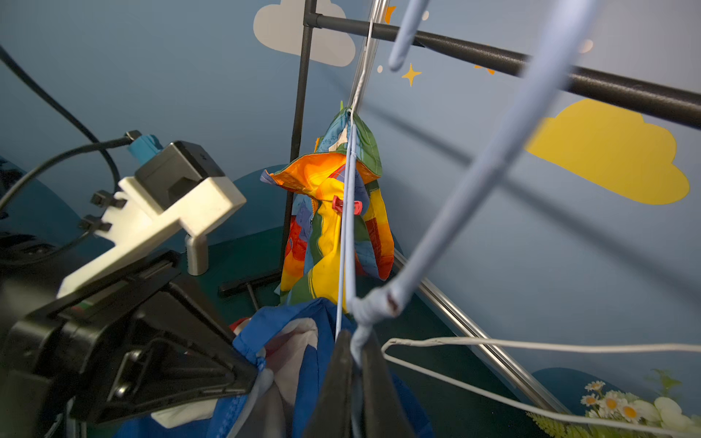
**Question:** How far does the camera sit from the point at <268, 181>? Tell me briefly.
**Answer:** The depth is 12.6 inches.

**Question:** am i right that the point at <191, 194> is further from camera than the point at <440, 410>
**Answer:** no

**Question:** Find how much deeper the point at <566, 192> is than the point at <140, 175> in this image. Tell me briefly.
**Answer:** It's 13.4 inches deeper.

